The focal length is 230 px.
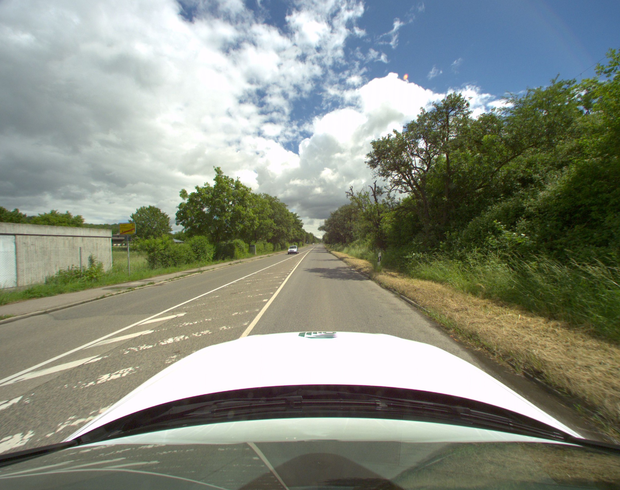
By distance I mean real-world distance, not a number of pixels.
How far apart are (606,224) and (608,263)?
90cm

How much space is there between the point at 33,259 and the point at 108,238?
14.7 ft

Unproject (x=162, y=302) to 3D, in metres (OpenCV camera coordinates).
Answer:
(-4.42, 1.70, 6.73)

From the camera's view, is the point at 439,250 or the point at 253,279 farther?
the point at 439,250

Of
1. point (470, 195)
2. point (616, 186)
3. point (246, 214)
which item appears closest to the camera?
point (616, 186)

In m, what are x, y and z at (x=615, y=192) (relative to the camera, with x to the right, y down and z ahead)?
(6.92, -1.16, 5.32)

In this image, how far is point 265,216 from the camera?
44.8 meters

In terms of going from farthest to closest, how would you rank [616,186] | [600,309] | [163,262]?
[163,262]
[616,186]
[600,309]

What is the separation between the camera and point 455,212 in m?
12.0

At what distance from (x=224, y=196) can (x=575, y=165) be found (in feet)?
82.0

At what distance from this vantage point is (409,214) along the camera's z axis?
15.7m

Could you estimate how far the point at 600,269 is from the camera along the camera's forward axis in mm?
4789

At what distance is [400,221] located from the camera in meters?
17.7

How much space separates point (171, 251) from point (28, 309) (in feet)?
37.0

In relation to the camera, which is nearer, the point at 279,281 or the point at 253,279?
the point at 279,281

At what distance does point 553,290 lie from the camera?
180 inches

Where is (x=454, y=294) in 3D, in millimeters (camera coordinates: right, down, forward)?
(3887, 1383, 6438)

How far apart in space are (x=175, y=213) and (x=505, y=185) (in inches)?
1102

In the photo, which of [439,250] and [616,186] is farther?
[439,250]

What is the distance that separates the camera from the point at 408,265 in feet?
38.3

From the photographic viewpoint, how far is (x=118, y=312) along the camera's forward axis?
5.81m

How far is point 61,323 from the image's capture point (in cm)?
528

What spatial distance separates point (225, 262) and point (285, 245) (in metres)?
47.7
